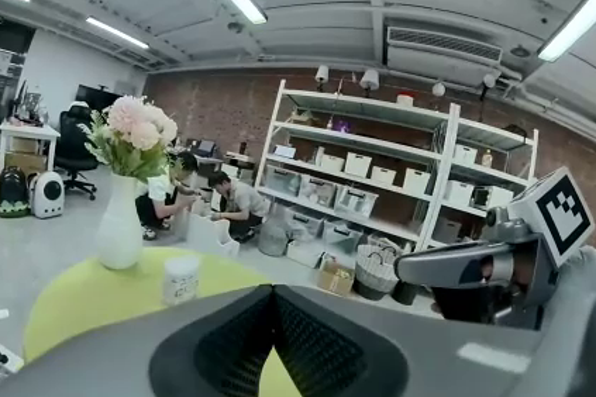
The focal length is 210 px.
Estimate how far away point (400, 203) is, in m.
2.44
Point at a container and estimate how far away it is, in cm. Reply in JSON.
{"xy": [355, 202], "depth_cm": 212.5}
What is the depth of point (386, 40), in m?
2.08
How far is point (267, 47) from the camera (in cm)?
327.5
